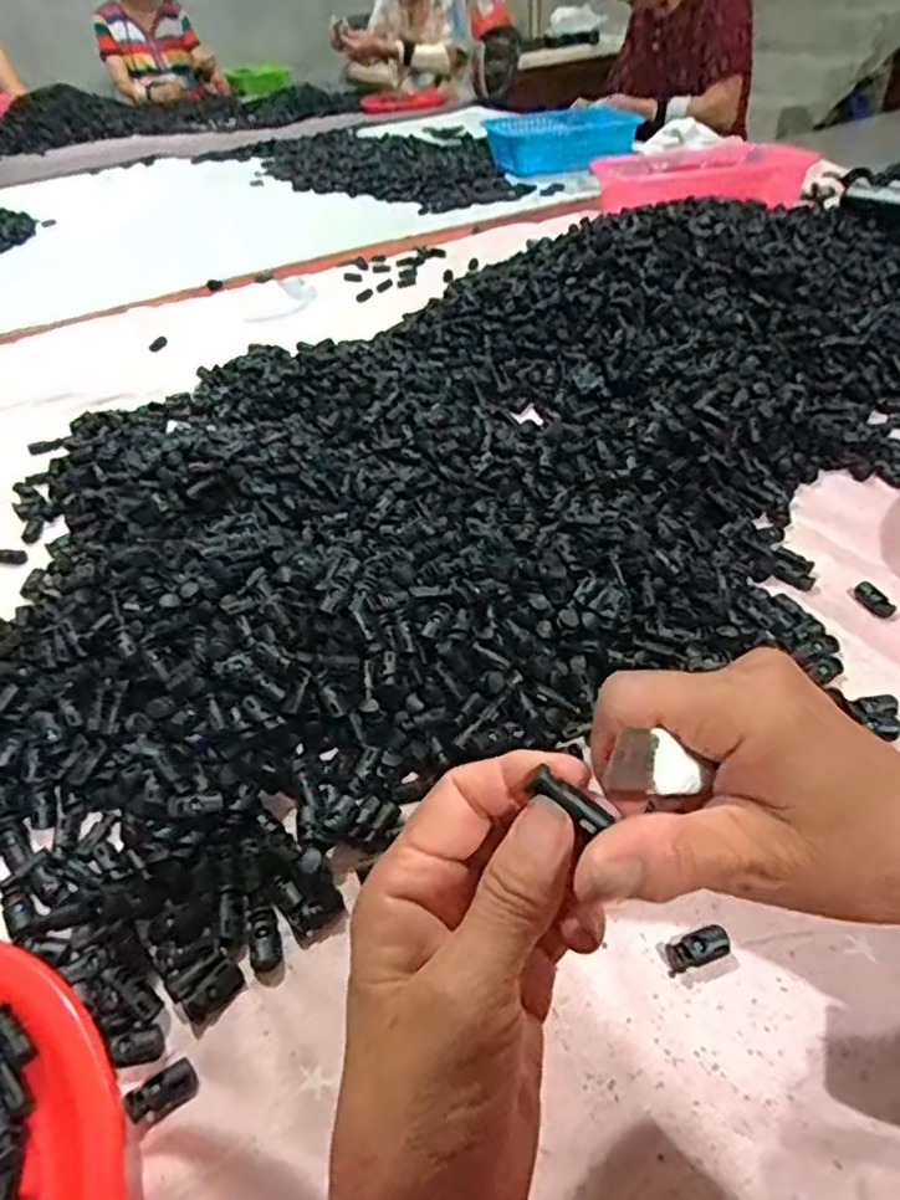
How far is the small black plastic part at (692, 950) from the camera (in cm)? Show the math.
Endpoints: (664, 962), (728, 936)
Actual span ≈ 3.1 cm
Span in pixels = √((728 - 664)² + (962 - 936)²) = 69 px
Focal length ≈ 720 px
Distance from the camera = focal length · actual span / span in pixels = 720 · 3.1 / 69 = 32.3 cm
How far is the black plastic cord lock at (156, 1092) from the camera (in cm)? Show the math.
Endpoints: (127, 1116), (195, 1070)
Actual span ≈ 3.4 cm
Span in pixels = √((195 - 127)² + (1116 - 1070)²) = 82 px
Distance from the camera = focal length · actual span / span in pixels = 720 · 3.4 / 82 = 29.9 cm
